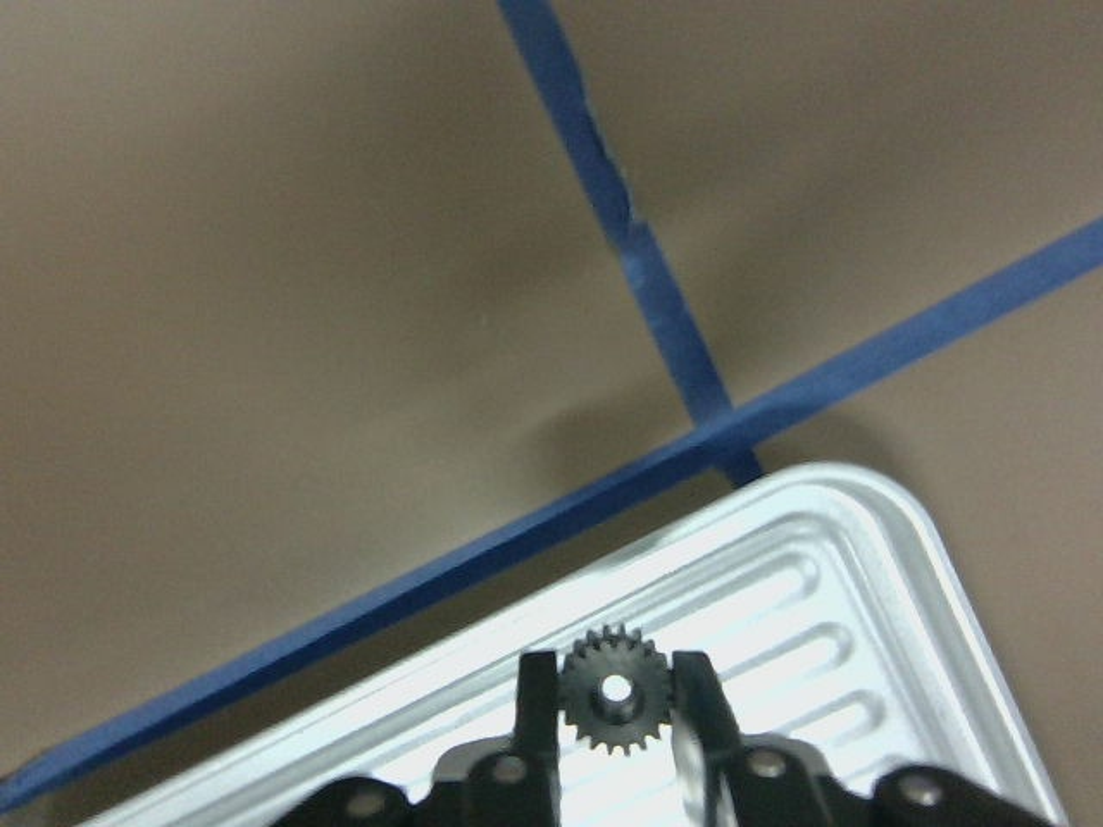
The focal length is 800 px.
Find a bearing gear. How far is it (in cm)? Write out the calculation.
Pixel: (614, 681)
Edges: (616, 628), (616, 746)
Size in pixels = 746 - 628 = 118 px
Physical size ~ 2.1 cm
Distance = focal length * physical size / size in pixels = 800 * 2.1 / 118 = 14.2 cm
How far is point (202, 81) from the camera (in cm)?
17.9
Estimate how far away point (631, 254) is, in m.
0.182
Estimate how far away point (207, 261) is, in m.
0.185
